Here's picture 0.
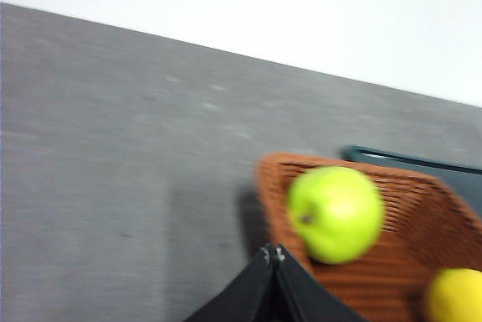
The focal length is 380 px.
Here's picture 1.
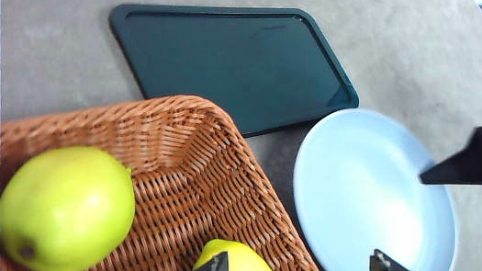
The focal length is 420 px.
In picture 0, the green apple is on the right.
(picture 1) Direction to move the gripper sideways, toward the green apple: left.
